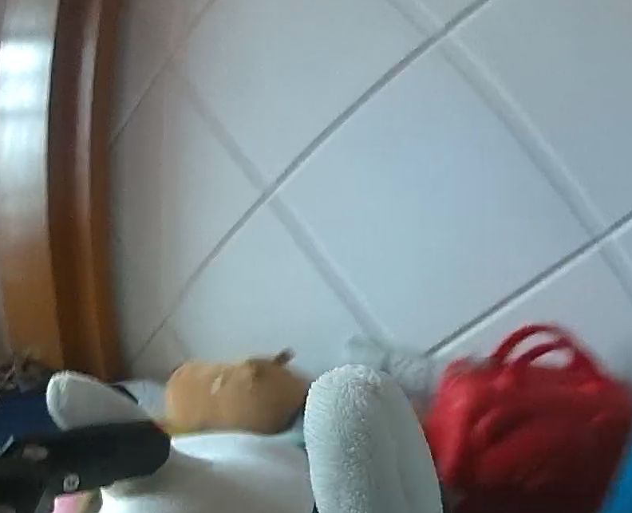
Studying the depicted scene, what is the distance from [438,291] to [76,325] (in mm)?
875

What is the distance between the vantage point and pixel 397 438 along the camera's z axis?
0.079m

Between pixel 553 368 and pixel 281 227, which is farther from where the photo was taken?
pixel 281 227

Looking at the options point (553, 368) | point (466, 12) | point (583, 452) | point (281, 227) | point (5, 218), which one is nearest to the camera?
point (583, 452)

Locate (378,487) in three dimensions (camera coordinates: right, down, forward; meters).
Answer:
(0.010, 0.039, 0.076)

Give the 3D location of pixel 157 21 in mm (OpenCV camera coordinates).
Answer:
(-372, -553, 1008)

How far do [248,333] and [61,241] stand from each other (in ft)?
1.715

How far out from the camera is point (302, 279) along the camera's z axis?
36.81 inches

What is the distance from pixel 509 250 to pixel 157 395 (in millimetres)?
776

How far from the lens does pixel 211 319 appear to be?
3.467ft

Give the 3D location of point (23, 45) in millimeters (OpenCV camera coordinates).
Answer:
(-752, -580, 1022)

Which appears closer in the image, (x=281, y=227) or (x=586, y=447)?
(x=586, y=447)

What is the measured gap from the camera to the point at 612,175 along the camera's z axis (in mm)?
655

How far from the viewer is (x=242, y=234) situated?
3.221ft

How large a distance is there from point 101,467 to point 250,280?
876mm

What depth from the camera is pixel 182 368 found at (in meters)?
0.867

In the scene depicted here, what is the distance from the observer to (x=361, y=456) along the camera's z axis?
3.03 inches

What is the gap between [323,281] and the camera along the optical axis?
3.003 feet

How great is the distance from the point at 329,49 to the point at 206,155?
0.331 m

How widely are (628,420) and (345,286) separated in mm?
534

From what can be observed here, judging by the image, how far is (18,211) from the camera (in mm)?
1099

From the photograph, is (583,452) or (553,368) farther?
(553,368)

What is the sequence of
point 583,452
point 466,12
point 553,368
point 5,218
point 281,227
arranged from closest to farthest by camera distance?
1. point 583,452
2. point 553,368
3. point 466,12
4. point 281,227
5. point 5,218
